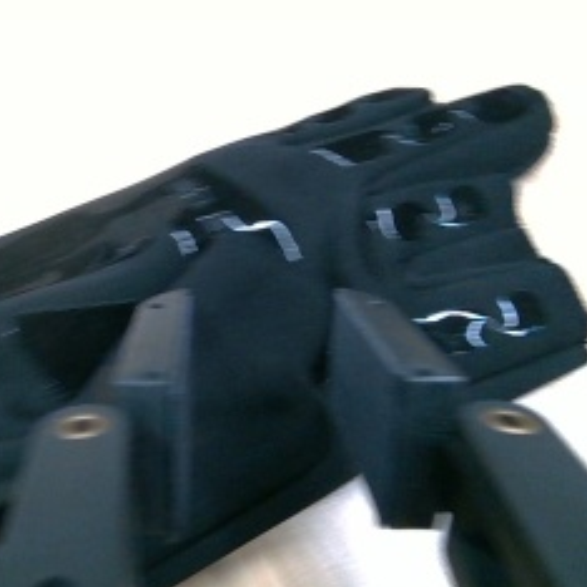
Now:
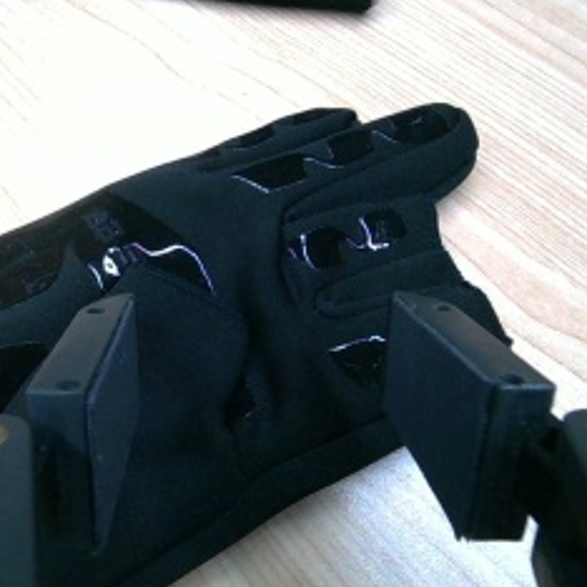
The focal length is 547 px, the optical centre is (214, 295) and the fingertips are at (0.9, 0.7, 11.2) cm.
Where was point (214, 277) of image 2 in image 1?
[301, 245]
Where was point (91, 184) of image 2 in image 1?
[177, 154]
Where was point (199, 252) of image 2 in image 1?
[286, 221]
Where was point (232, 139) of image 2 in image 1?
[312, 116]
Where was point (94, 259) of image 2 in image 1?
[184, 226]
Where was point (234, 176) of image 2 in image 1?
[318, 150]
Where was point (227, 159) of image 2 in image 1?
[310, 133]
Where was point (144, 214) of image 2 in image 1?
[232, 184]
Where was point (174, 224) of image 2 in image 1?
[261, 194]
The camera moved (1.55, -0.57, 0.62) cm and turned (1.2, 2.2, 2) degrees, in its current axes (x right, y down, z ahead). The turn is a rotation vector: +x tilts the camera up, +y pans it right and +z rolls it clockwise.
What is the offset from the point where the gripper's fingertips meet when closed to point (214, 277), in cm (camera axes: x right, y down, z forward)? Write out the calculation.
In image 1: (301, 245)
Lens distortion: small
Corrected for the turn = (301, 245) rotated by (-1.2, -2.2, -2) degrees = (278, 254)
Parallax in x = 278 - 214 = 64 px
Pixels from centre = 278 - 214 = 64 px
Depth = (focal length * move right - pixels from centre * move ahead) / parallax = (547 * 1.55 - 64 * 0.62) / 64 = (847.85 - 39.68) / 64 = 808.17 / 64 = 12.6 cm
Right of the camera = (x - centre x) * depth / focal length = (214 - 214) * 12.6 / 547 = 0.0 cm
Down from the camera = (y - centre y) * depth / focal length = (277 - 295) * 12.6 / 547 = -0.4 cm
From the fingertips = (right, down, depth) - fingertips = (0.0, -0.4, 12.6) - (0.9, 0.7, 11.2) = (-0.9, -1.1, 1.4) cm
Between the fingers? no
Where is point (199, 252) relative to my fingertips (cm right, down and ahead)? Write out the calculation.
In image 1: (286, 221)
Lens distortion: small
Corrected for the turn = (286, 221) rotated by (-1.2, -2.2, -2) degrees = (262, 231)
Parallax in x = 262 - 199 = 63 px
Pixels from centre = 262 - 214 = 48 px
Depth = (focal length * move right - pixels from centre * move ahead) / parallax = (547 * 1.55 - 48 * 0.62) / 63 = (847.85 - 29.76) / 63 = 818.09 / 63 = 13.0 cm
Right of the camera = (x - centre x) * depth / focal length = (199 - 214) * 13.0 / 547 = -0.4 cm
Down from the camera = (y - centre y) * depth / focal length = (252 - 295) * 13.0 / 547 = -1.0 cm
From the fingertips = (right, down, depth) - fingertips = (-0.4, -1.0, 13.0) - (0.9, 0.7, 11.2) = (-1.3, -1.7, 1.8) cm
Between the fingers? no
